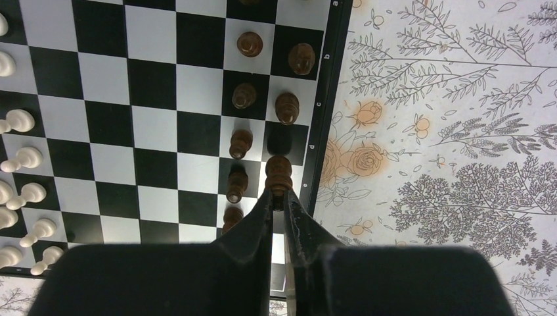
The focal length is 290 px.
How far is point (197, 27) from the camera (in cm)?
18.0
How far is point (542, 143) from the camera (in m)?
0.226
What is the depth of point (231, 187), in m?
0.202
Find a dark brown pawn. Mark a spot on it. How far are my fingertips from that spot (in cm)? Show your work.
Where the fingertips would meet: pixel (279, 196), depth ≈ 14.9 cm
Dark brown pawn: pixel (250, 42), depth ≈ 16.6 cm
Forward = object depth - fingertip depth = 16.6 - 14.9 = 1.7 cm
Right of the fingertips ≈ -1.7 cm
Down from the fingertips ≈ -8.8 cm
Total distance = √(forward² + right² + down²) = √(1.7² + (-1.7)² + (-8.8)²) = 9.1 cm
